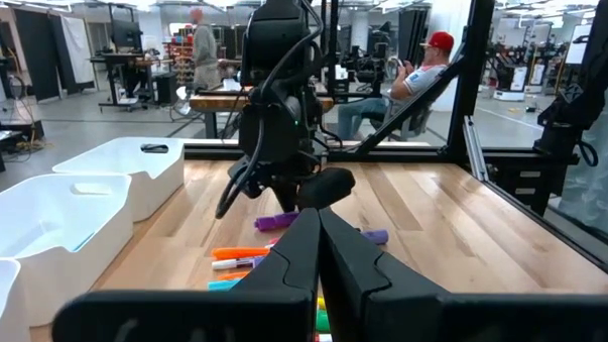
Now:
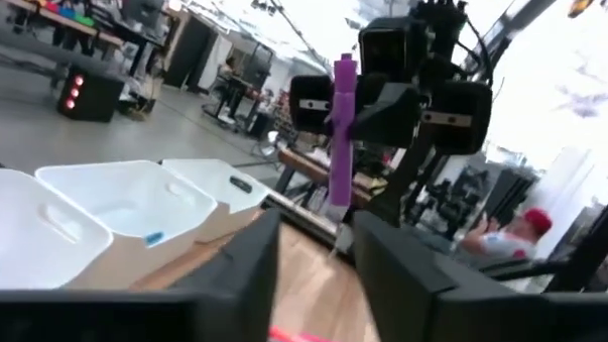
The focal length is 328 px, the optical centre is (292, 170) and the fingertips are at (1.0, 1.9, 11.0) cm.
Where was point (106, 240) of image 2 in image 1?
[15, 270]
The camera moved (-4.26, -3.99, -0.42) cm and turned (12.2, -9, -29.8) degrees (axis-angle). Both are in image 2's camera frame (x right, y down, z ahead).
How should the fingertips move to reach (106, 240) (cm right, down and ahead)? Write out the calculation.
In image 1: (15, 270)
Lens distortion: small
With the camera's turn undone = (15, 270) rotated by (-12.2, 9, 29.8) degrees = (56, 200)
Shift in x = 56 - 106 = -50 px
Pixels from centre = 56 - 292 = -236 px
Depth = (focal length · move right - pixels from centre · move ahead) / shift = (328 · (-4.26) - (-236) · (-0.42)) / (-50) = (-1397.28 - 99.12) / (-50) = -1496.4 / (-50) = 29.9 cm
Right of the camera ≈ -17.1 cm
Down from the camera ≈ 6.5 cm
Offset = (right, down, depth) - fingertips = (-17.1, 6.5, 29.9) - (1.0, 1.9, 11.0) = (-18.1, 4.6, 18.9) cm
Between the fingers? no
